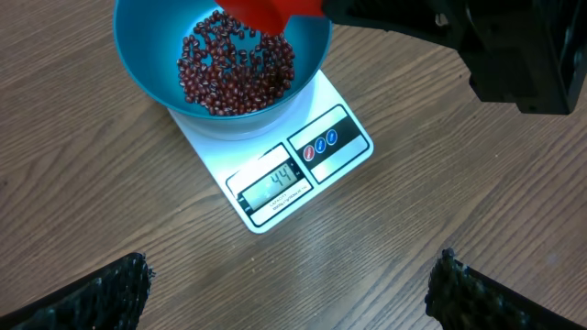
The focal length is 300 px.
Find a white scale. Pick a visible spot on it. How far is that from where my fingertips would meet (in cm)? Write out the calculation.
Where the fingertips would meet: pixel (291, 271), depth ≈ 9.5 cm
White scale: pixel (271, 169), depth ≈ 29.2 cm
Forward = object depth - fingertip depth = 29.2 - 9.5 = 19.7 cm
Right of the fingertips ≈ -2.1 cm
Down from the fingertips ≈ -3.0 cm
Straight-line distance = √(forward² + right² + down²) = √(19.7² + (-2.1)² + (-3.0)²) = 20.0 cm
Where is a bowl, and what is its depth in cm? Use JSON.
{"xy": [153, 23], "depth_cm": 26.1}
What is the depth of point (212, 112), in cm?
27.3
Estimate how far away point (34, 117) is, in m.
0.310
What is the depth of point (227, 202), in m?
0.304
